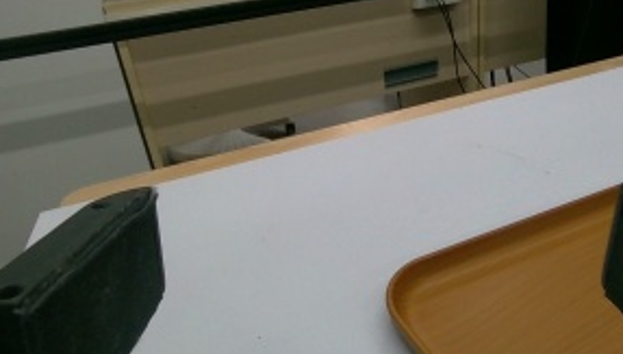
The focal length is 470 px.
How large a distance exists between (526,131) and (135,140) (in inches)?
45.61

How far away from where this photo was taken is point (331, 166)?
399 mm

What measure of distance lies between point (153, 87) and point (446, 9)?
37.50 inches

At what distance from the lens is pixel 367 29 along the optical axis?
1.473m

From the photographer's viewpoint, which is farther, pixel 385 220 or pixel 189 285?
pixel 385 220

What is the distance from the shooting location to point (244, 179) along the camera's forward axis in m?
0.400

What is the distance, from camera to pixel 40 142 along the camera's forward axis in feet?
4.128

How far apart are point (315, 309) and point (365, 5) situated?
1.348 meters

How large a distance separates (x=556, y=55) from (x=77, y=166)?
143.7 centimetres

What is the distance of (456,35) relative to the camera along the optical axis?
1.575 m

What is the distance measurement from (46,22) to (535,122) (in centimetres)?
118.2

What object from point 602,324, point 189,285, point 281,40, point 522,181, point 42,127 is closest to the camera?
point 602,324

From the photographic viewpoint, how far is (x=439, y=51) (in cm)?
157.9

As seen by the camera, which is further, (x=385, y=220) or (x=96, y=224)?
(x=385, y=220)

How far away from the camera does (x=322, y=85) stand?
1.502 metres

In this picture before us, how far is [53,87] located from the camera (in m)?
1.229

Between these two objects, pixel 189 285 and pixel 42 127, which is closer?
pixel 189 285

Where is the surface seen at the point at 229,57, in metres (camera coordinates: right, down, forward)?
(-0.238, -0.346, 1.375)

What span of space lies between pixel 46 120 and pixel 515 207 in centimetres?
126.5

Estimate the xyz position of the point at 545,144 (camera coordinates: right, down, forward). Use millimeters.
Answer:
(194, -27, 381)

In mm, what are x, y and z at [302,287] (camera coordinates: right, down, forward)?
(-4, 60, 257)

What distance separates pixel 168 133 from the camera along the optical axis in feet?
4.615

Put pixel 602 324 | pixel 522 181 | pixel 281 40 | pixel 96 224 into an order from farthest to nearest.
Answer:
pixel 281 40
pixel 522 181
pixel 602 324
pixel 96 224
